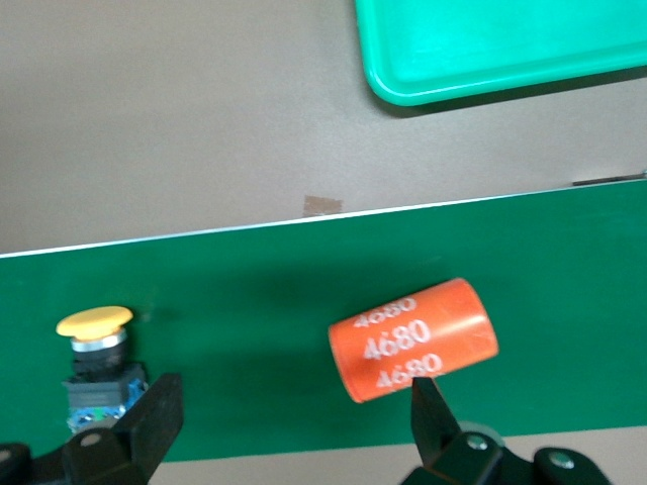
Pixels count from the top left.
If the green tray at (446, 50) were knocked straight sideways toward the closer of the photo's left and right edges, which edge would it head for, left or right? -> right
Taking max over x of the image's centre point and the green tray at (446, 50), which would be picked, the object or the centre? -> the object
